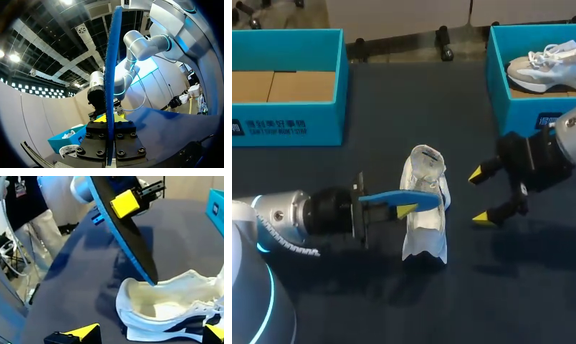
The point at (179, 213) or the point at (103, 334): which one is farther away from the camera?
The point at (179, 213)
How far is the point at (132, 260) from where the picture was taken? No need to be exact.
Approximately 13 cm
Please identify which of the point at (80, 301) and the point at (173, 181) is nearest the camera.
The point at (80, 301)
If I drew a straight line from the point at (103, 334) to the point at (179, 213), how long would it be? No need to be exact.
Approximately 62 cm
distance from camera to the point at (217, 264)? No need to be exact.
Approximately 33 cm
